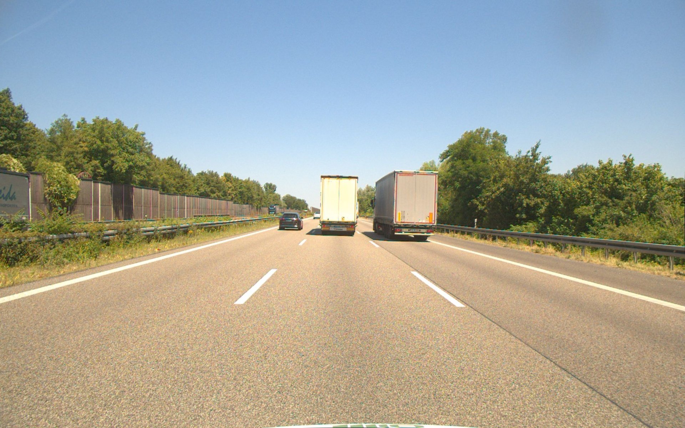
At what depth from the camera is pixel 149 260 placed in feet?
58.4

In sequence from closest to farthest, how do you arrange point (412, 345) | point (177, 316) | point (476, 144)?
point (412, 345), point (177, 316), point (476, 144)

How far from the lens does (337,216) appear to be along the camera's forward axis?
1528 inches

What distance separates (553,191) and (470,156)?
17.6 m

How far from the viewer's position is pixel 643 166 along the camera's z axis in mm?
29958

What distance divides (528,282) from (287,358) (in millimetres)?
8619

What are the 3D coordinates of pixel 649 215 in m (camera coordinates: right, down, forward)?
(13.21, 0.23, 25.24)

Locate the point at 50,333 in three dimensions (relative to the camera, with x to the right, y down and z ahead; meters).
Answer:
(-3.69, 1.45, 7.15)

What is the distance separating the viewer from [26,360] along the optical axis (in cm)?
593

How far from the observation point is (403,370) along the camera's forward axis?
5.62 m

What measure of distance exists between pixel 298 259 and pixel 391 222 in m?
16.9

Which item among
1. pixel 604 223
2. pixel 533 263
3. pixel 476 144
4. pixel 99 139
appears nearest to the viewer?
pixel 533 263

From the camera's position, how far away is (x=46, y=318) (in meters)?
8.24

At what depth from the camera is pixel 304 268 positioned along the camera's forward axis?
52.6 feet

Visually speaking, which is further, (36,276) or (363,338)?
(36,276)

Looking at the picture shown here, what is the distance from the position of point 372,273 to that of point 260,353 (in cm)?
863

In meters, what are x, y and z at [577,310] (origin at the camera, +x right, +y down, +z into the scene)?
(3.74, 1.54, 9.36)

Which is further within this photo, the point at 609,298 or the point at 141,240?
the point at 141,240

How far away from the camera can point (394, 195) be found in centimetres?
3432

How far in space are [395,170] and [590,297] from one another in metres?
23.4

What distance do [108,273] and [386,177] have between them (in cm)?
2666

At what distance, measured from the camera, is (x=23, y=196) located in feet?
121

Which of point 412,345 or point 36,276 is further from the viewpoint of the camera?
point 36,276
